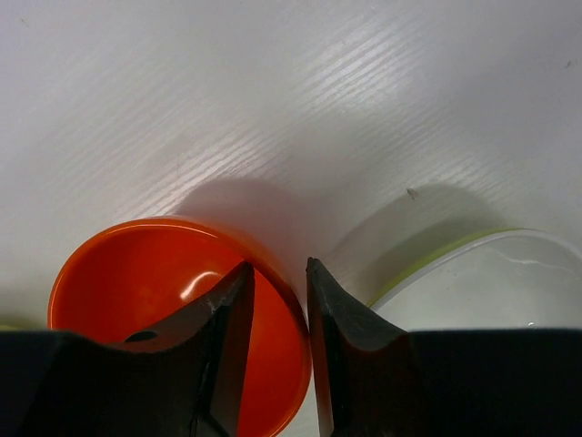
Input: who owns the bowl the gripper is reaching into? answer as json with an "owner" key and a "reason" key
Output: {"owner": null, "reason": "can't tell who owns it from a photo"}
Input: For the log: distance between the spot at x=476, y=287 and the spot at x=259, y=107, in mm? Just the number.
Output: 136
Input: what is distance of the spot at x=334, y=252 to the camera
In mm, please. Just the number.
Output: 182
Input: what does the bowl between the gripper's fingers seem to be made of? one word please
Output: plastic
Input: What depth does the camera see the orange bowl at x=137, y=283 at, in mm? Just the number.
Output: 178
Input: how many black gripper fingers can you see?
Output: two fingers
